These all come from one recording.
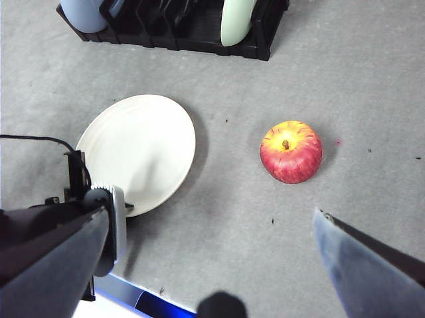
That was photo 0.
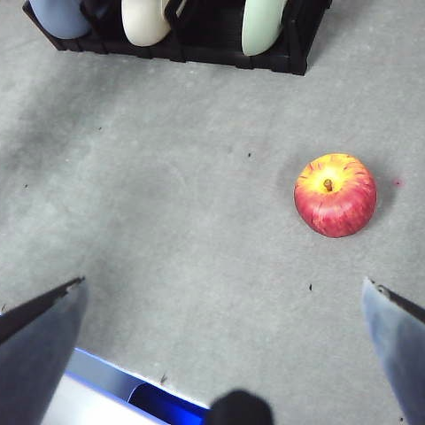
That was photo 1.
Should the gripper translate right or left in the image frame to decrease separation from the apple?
Right.
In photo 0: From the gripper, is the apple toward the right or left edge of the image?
Right.
